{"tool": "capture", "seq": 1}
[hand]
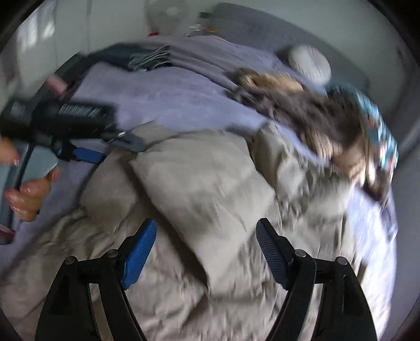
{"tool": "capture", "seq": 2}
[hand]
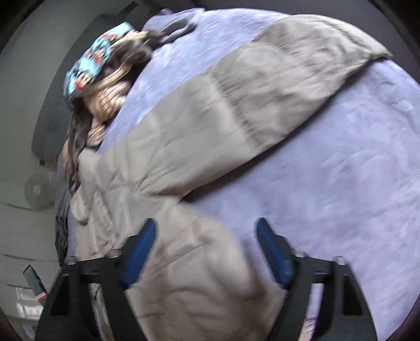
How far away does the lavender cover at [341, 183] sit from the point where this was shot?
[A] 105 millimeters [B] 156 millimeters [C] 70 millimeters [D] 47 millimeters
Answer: [A] 105 millimeters
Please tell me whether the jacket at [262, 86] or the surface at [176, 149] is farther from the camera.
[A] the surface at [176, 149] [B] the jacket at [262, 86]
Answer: [A] the surface at [176, 149]
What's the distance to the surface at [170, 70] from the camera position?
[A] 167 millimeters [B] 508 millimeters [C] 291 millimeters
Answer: [C] 291 millimeters
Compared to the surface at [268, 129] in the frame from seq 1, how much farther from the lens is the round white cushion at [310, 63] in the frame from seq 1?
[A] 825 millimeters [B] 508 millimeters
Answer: [B] 508 millimeters
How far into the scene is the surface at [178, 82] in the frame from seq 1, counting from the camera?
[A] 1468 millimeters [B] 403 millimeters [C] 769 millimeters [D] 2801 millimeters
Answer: [B] 403 millimeters
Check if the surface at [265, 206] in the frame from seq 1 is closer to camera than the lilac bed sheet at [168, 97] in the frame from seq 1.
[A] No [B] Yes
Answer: [B] Yes
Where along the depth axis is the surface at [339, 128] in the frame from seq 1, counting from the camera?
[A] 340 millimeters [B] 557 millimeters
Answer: [A] 340 millimeters
